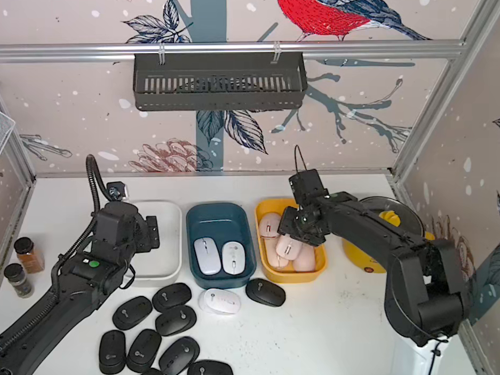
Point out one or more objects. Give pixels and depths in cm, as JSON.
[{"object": "black mouse", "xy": [113, 344], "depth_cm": 87.0}, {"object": "black mouse", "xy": [184, 349], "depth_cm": 85.1}, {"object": "black mouse", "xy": [143, 350], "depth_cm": 85.7}, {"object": "black hanging wire basket", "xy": [263, 86], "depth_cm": 107.2}, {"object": "dark spice jar", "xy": [15, 274], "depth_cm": 89.2}, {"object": "teal storage box", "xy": [221, 235], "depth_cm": 106.1}]
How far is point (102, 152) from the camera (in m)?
1.226
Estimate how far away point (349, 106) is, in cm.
110.4
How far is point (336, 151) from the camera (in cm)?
122.8
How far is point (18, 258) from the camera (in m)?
0.955
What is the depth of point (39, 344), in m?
0.478
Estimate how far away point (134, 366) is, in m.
0.842
